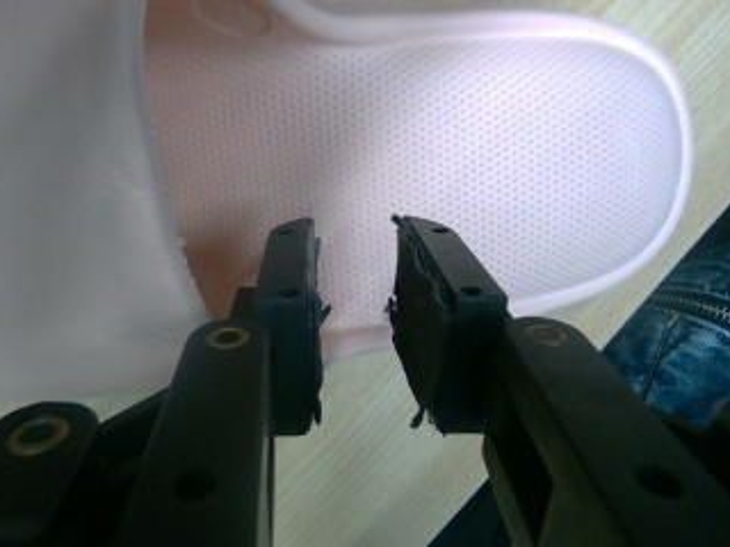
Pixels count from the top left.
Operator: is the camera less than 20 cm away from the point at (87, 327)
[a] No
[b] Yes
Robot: [b]
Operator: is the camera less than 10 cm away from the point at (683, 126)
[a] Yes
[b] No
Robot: [b]
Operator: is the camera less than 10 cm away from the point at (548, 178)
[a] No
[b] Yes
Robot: [a]
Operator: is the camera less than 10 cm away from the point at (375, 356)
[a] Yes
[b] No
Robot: [b]
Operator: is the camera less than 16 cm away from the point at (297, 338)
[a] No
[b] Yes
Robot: [b]
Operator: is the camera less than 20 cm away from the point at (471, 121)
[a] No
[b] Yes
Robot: [b]
